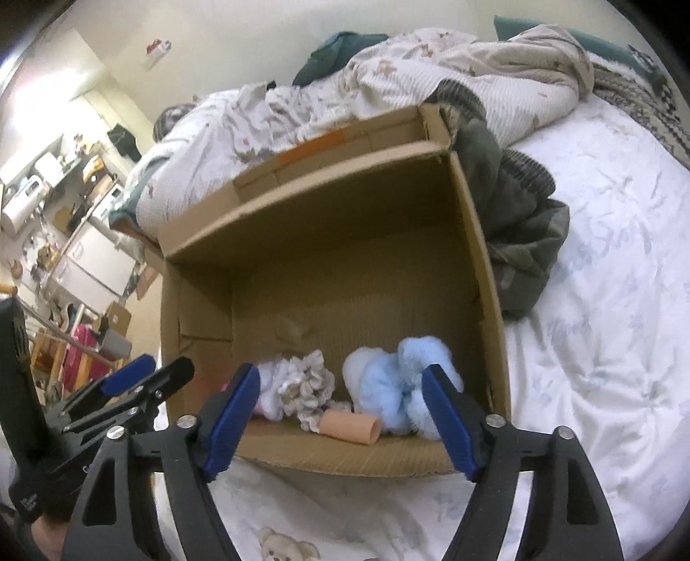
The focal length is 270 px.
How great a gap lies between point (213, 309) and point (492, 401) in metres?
0.30

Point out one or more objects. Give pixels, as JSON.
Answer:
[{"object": "bed", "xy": [604, 302]}]

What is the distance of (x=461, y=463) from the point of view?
6.6 cm

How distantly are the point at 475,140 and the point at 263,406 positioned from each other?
316 mm

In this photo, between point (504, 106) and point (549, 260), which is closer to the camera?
point (549, 260)

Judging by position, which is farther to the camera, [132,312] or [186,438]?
[132,312]

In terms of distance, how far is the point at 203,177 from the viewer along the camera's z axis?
45.0 centimetres

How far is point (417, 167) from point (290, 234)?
0.13 metres

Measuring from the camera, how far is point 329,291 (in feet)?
0.87

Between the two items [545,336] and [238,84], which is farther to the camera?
[238,84]

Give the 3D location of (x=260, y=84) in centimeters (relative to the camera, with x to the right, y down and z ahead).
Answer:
(-26.6, -69.3, 61.9)

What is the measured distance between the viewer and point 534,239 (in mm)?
181

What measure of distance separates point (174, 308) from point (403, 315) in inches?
9.06

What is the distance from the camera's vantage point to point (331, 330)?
257 mm

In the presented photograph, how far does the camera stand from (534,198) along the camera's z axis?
18.6cm

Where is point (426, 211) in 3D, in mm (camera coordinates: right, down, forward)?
(70, -73, 206)

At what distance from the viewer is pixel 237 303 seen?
316mm

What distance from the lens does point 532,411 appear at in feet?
0.54
